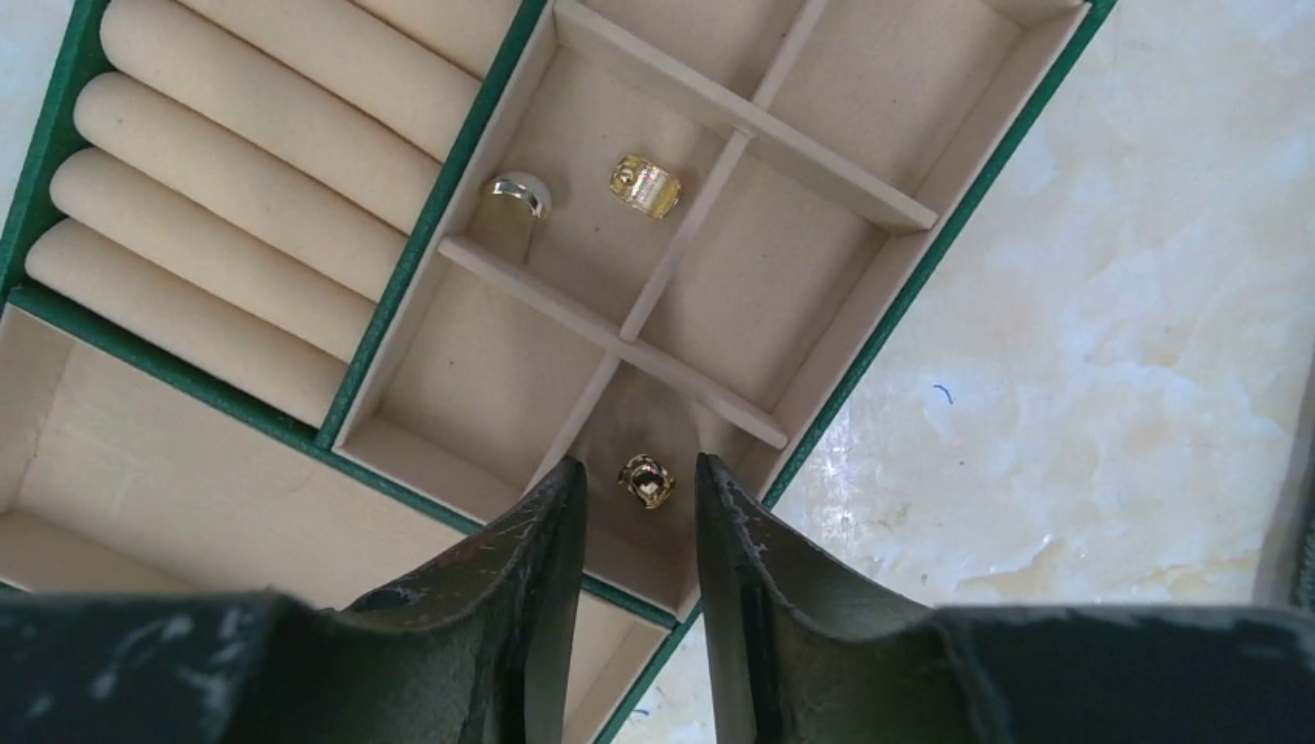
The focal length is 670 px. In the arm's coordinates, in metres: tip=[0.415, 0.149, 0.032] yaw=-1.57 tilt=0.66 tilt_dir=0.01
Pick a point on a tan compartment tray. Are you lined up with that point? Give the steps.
Tan compartment tray: pixel (869, 332)
Going straight down, the gripper lands at: (640, 459)
Gap right in the image ~ 0.045 m
Gap up in the image ~ 0.032 m
Image right, in the arm's axes = (cos(yaw), sin(yaw)) = (cos(-1.57), sin(-1.57)) = (0.001, -1.000)
Image up, in the arm's axes = (-sin(yaw), cos(yaw)) = (1.000, 0.001)
Move = gap right * image right + gap up * image up = 0.045 * (0.001, -1.000) + 0.032 * (1.000, 0.001) = (0.032, -0.045) m
New position = tip + move = (0.415, 0.149) + (0.032, -0.045) = (0.447, 0.104) m
Length of the move = sqrt(0.032**2 + (-0.045)**2) = 0.055 m
Lined up (within 0.02 m)? 0.055 >= 0.02, so no
